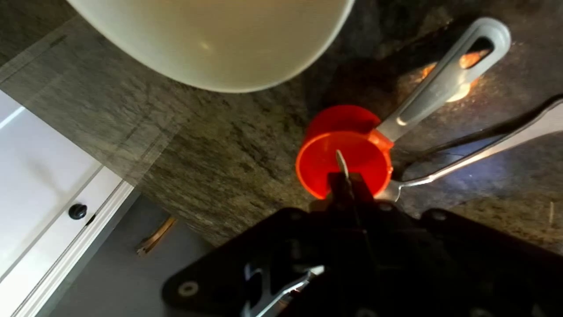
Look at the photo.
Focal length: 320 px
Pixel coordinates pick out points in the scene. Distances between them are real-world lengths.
The distance of the spot at (63, 15) from the spot at (451, 125) is about 266 mm.
In the depth comparison of the spot at (107, 300) and the spot at (211, 145), the closer one is the spot at (211, 145).
The spot at (503, 18) and the spot at (177, 150) differ in depth, and the closer of them is the spot at (503, 18).
Measured from the camera, the spot at (63, 15) sits behind the spot at (111, 28) by 108 mm.
The camera sees the spot at (451, 125) at a depth of 180 mm.
The distance of the spot at (177, 150) from the spot at (503, 18) is about 275 mm.
The real-world distance between the spot at (107, 300) and the spot at (211, 145) is approximately 1561 mm.
